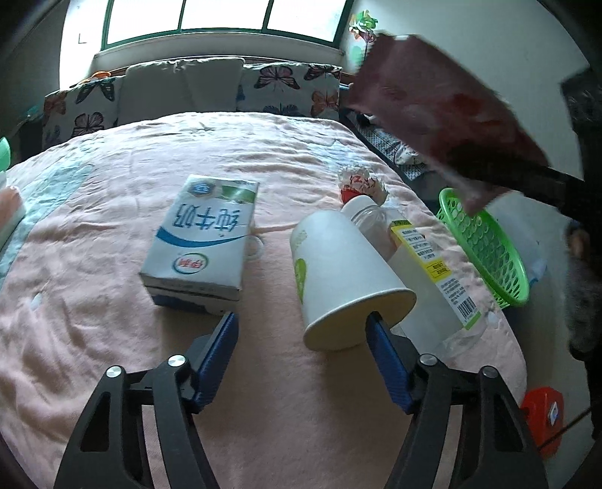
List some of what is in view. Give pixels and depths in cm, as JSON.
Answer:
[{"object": "crumpled red-and-white wrapper", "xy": [361, 184], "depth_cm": 23.3}, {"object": "green perforated plastic basket", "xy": [485, 248], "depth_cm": 41.6}, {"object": "pink fleece bed cover", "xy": [113, 331], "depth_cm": 11.7}, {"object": "blue-and-white cardboard milk carton", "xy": [203, 241], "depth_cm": 13.6}, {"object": "yellow label", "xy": [441, 271], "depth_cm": 15.3}, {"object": "white paper cup", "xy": [339, 271], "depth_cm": 12.1}]

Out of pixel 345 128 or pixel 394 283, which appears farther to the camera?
pixel 345 128

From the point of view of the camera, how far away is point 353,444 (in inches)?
4.26

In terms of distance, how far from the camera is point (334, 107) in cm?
107.7

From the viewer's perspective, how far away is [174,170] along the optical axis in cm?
25.0

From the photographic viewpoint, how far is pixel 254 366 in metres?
0.133

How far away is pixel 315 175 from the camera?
0.303 m

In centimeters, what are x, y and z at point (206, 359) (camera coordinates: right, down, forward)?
(-3.5, 3.9, 7.6)

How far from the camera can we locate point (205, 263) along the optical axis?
12.6 cm

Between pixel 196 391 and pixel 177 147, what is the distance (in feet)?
1.142

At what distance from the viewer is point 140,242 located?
171 mm

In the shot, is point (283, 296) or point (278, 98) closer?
point (283, 296)

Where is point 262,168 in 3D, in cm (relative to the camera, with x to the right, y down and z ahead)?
(-4.9, -11.5, 28.7)

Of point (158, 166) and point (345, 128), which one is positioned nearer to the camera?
point (158, 166)

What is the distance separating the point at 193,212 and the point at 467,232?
0.556m

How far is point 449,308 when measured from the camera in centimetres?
13.1

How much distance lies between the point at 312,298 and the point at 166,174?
24.5 centimetres

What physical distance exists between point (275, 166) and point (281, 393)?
10.50 inches
